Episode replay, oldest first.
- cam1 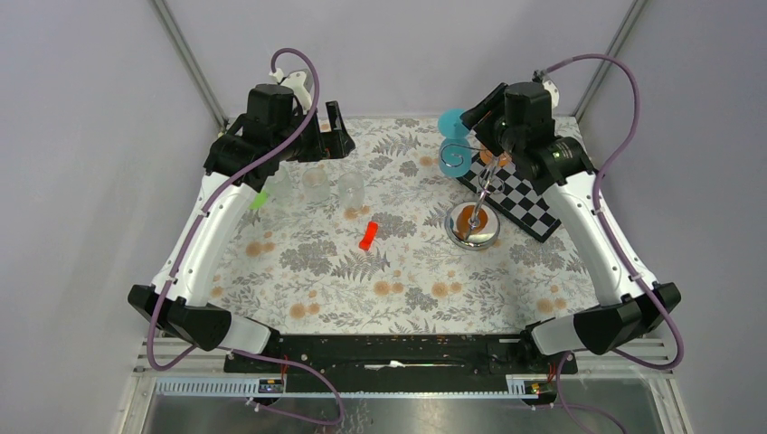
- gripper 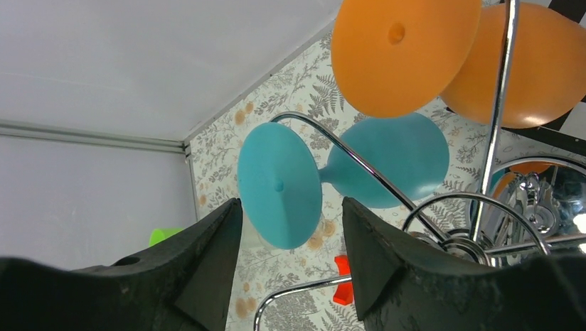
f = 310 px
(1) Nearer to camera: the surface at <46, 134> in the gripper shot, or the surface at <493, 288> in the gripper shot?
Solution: the surface at <493, 288> in the gripper shot
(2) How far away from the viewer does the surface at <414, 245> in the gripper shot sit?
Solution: 8.7 centimetres
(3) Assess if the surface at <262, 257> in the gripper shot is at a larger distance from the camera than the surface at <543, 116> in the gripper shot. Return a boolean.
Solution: true
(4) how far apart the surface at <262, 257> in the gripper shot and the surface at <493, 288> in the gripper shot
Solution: 66.1 centimetres
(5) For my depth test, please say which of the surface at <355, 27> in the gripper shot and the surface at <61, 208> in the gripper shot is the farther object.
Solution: the surface at <61, 208> in the gripper shot
